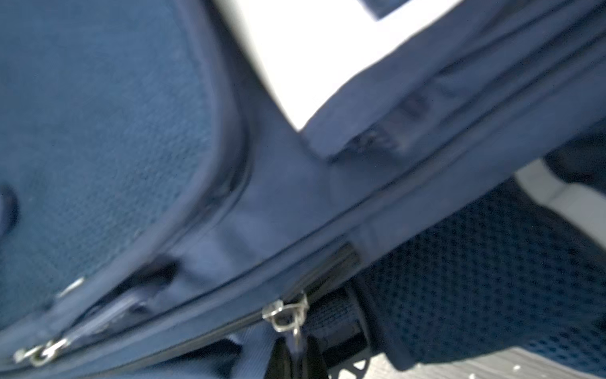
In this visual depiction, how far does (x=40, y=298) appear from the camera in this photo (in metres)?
0.07

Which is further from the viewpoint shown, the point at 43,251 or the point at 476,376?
the point at 476,376

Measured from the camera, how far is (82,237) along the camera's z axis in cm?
6.7

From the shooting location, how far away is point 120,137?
66 mm

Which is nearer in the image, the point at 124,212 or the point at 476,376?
the point at 124,212

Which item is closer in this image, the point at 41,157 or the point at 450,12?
the point at 450,12

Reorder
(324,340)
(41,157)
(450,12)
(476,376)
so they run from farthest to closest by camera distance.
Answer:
(476,376) → (324,340) → (41,157) → (450,12)

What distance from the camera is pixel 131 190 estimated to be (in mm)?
61

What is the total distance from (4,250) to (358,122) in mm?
114

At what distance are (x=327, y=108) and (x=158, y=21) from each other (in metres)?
0.04

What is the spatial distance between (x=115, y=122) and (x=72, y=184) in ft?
0.06

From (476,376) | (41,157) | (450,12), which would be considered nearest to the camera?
(450,12)

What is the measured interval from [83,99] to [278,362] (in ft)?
0.28

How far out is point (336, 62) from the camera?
0.06 metres

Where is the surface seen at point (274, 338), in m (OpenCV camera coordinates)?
(-0.011, 0.055, 0.104)

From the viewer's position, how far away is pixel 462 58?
0.203 ft

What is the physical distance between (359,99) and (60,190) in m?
0.08

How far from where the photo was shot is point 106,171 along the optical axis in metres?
0.06

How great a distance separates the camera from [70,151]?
71 mm

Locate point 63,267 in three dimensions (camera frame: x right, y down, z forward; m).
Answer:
(-0.064, 0.020, 0.070)

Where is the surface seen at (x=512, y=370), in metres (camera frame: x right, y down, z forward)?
(0.107, 0.086, 0.136)

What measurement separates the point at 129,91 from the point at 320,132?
49 mm

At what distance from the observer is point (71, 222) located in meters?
0.07
